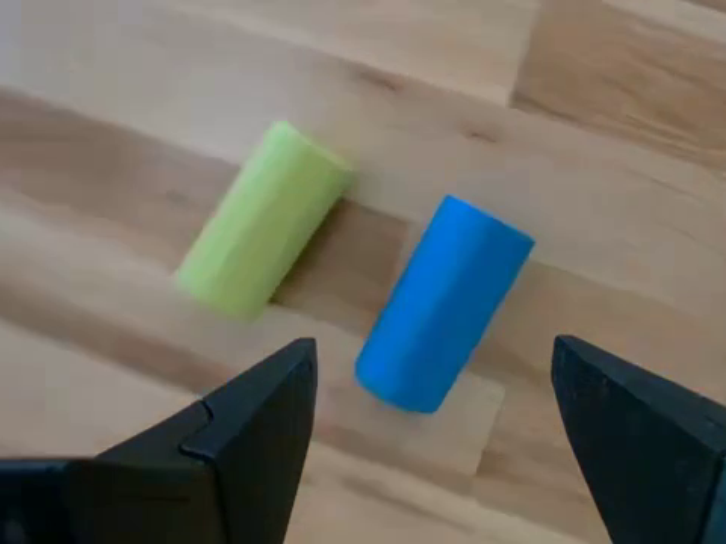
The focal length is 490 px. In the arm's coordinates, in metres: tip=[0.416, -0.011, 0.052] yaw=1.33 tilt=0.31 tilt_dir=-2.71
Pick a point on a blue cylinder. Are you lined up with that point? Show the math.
Blue cylinder: pixel (440, 302)
Where the gripper would land: (453, 321)
Gap right in the picture ≈ -0.003 m
Gap up in the picture ≈ 0.005 m
Picture right, in the arm's axes = (cos(yaw), sin(yaw)) = (cos(1.33), sin(1.33)) = (0.238, 0.971)
Picture up, in the arm's axes = (-sin(yaw), cos(yaw)) = (-0.971, 0.238)
Move = gap right × picture right + gap up × picture up = -0.003 × (0.238, 0.971) + 0.005 × (-0.971, 0.238) = (-0.006, -0.002) m
Target = tip + move = (0.416, -0.011) + (-0.006, -0.002) = (0.410, -0.013) m
Distance to move = √((-0.006)² + (-0.002)²) = 0.006 m
Lined up (within 0.02 m)? 0.006 < 0.02, so yes
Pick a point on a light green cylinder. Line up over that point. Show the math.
Light green cylinder: pixel (263, 219)
Where the gripper would land: (453, 321)
Gap right in the picture ≈ -0.057 m
Gap up in the picture ≈ 0.030 m
Picture right, in the arm's axes = (cos(yaw), sin(yaw)) = (cos(1.33), sin(1.33)) = (0.238, 0.971)
Picture up, in the arm's axes = (-sin(yaw), cos(yaw)) = (-0.971, 0.238)
Move = gap right × picture right + gap up × picture up = -0.057 × (0.238, 0.971) + 0.030 × (-0.971, 0.238) = (-0.043, -0.048) m
Target = tip + move = (0.416, -0.011) + (-0.043, -0.048) = (0.373, -0.059) m
Distance to move = √((-0.043)² + (-0.048)²) = 0.064 m
Lined up before the move (within 0.02 m)? 0.064 ≥ 0.02, so no
